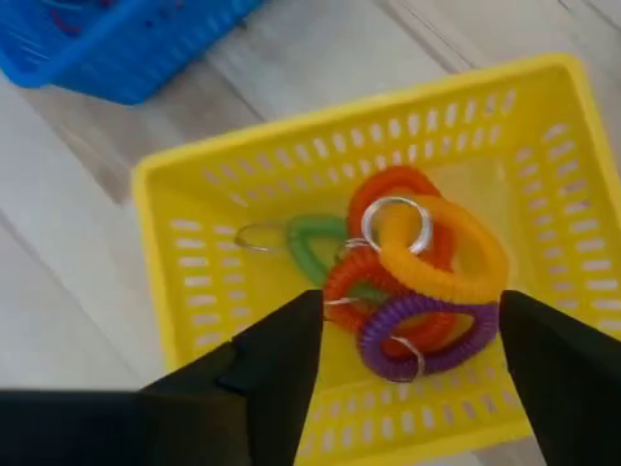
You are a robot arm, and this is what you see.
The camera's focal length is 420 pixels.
Does the purple coil @ <401, 308> appear to the left or to the right of the yellow bin @ <496, 128> in the frame?
Left

If someone slid the yellow bin @ <496, 128> over to the purple coil @ <401, 308>, would it travel up or down in the frame?
Down

